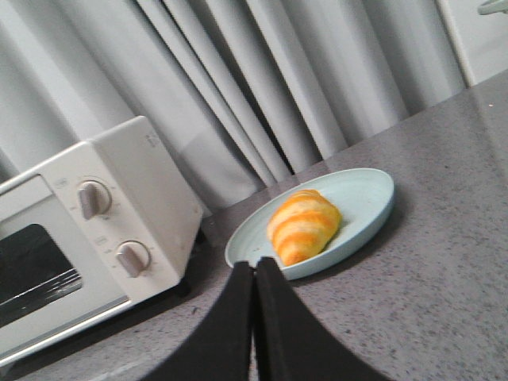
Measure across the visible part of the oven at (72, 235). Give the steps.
Real size ~ 17.8 cm
Edges: (35, 166), (114, 314)
Apparent size = sqrt((114 - 35)**2 + (314 - 166)**2) = 168 px
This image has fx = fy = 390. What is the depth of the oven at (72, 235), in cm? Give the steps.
Distance from the camera = focal length * real size / apparent size = 390 * 17.8 / 168 = 41.3 cm
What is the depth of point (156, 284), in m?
0.42
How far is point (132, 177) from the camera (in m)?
0.43
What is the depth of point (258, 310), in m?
0.09
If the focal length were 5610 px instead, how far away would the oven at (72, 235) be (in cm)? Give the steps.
Distance from the camera = focal length * real size / apparent size = 5610 * 17.8 / 168 = 594.4 cm
